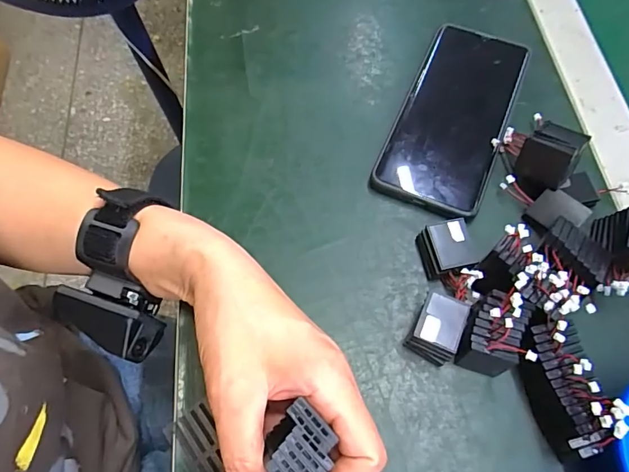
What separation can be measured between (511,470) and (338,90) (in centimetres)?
28.1

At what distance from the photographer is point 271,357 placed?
0.212 meters

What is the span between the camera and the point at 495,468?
0.244 metres

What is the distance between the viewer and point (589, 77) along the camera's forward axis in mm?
353

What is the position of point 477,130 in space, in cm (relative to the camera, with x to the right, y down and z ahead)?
(11.7, -7.5, 32.1)

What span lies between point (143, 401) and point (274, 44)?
1.138 feet

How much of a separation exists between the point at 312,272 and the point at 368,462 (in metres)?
0.122

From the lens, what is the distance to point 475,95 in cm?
33.3

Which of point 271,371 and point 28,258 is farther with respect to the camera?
point 28,258

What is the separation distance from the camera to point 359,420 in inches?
8.00

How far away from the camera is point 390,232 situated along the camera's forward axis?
1.002 ft

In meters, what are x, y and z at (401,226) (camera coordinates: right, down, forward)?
(0.059, -0.006, 0.307)

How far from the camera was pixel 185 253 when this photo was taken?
23.8 centimetres

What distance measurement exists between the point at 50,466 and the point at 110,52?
1.301 meters

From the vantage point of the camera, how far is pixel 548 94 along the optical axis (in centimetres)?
35.4

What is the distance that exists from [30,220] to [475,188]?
28.6 centimetres

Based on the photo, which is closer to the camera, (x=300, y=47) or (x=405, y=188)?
(x=405, y=188)

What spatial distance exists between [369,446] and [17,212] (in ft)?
0.794

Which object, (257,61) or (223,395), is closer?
(223,395)

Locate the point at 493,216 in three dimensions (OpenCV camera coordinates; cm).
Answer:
(12.4, -1.4, 30.9)

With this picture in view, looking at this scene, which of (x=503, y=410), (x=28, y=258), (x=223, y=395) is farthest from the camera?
(x=28, y=258)

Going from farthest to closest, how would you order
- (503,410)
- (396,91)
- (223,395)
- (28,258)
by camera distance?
(396,91) → (28,258) → (503,410) → (223,395)

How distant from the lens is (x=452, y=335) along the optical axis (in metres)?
0.253
